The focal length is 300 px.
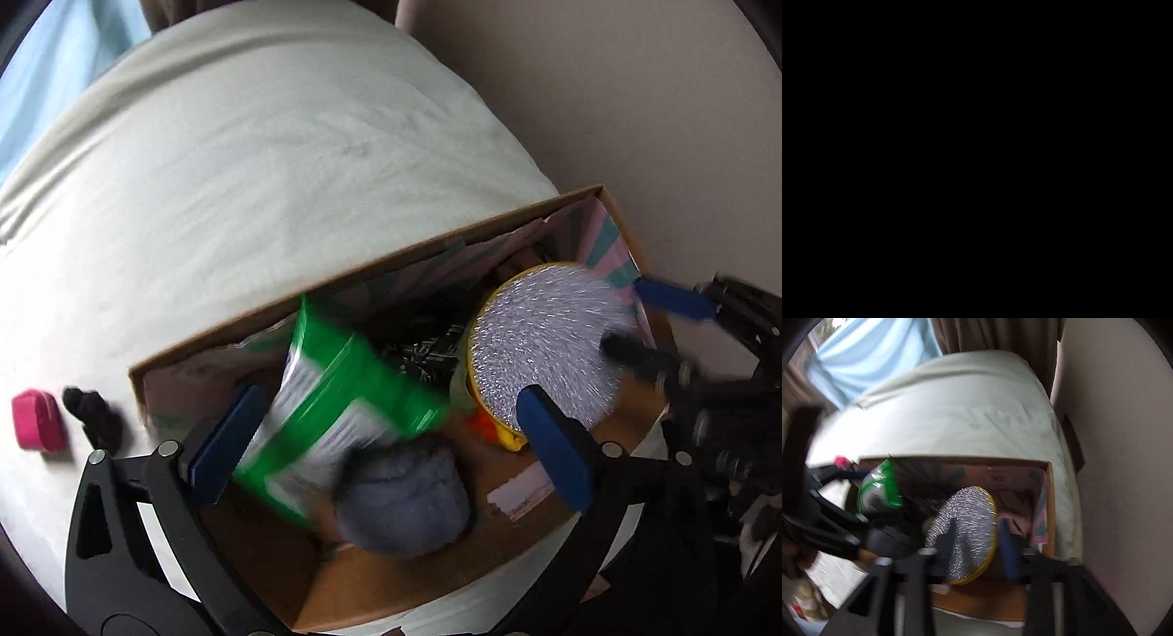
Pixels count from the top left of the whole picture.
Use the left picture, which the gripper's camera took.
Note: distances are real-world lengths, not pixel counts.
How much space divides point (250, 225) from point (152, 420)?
0.16 m

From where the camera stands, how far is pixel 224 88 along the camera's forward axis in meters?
0.24

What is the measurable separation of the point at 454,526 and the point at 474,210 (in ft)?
0.78

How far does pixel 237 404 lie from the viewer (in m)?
0.09

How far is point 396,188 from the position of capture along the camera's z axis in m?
0.24

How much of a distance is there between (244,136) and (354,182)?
125 millimetres

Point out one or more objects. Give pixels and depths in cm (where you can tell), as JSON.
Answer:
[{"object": "cardboard box", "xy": [373, 267], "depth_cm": 12.9}, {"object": "green wipes pack", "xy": [337, 411]}, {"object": "pink block", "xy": [36, 419]}, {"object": "bed", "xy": [274, 146], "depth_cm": 23.1}]

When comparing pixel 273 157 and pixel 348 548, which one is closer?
pixel 348 548

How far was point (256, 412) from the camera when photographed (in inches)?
3.84

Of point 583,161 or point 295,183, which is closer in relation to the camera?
point 295,183

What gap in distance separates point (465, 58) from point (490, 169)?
27.4 cm

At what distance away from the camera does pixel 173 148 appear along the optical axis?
0.706 feet

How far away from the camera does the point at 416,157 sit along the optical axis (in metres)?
0.25

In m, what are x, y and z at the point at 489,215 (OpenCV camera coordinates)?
(0.089, -0.081, 0.245)

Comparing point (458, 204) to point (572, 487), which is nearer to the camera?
point (572, 487)

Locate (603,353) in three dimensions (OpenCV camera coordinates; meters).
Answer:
(0.121, 0.026, 0.135)

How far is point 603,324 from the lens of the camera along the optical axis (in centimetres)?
14.0

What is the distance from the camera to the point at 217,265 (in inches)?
7.88
